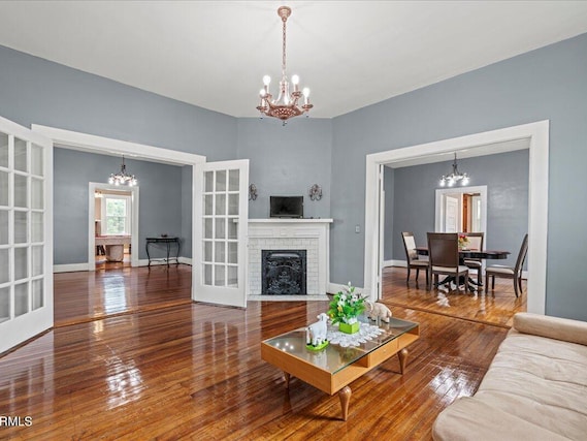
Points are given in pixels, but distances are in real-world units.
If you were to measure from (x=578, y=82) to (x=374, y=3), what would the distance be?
7.06ft

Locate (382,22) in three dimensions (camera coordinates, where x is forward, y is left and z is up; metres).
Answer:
(2.81, -0.79, 1.77)

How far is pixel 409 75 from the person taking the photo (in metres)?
3.84

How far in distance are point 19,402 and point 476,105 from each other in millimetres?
4980

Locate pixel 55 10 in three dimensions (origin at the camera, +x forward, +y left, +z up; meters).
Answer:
(2.59, 2.06, 1.81)

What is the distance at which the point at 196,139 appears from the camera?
4679 mm

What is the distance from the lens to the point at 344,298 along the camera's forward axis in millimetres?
2289

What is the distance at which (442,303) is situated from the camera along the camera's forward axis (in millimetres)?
4696

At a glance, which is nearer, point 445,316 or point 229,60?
point 229,60

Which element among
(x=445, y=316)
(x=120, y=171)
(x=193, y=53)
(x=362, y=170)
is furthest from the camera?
(x=120, y=171)

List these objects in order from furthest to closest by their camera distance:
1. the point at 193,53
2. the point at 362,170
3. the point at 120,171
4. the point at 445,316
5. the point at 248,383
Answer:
the point at 120,171 > the point at 362,170 > the point at 445,316 > the point at 193,53 > the point at 248,383

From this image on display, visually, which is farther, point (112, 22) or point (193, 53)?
point (193, 53)

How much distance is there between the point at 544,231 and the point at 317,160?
3.16 metres

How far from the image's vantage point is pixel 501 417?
1235 millimetres

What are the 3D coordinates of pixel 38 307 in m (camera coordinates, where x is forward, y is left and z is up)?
(3.17, 2.70, -0.92)

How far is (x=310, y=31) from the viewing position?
292cm

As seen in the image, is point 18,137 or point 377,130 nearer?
point 18,137

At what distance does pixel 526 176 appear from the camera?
6832 millimetres

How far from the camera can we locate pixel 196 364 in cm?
257

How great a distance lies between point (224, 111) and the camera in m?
4.91

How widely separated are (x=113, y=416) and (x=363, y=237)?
12.4ft

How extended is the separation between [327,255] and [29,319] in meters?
3.85

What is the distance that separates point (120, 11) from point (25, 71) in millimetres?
1515
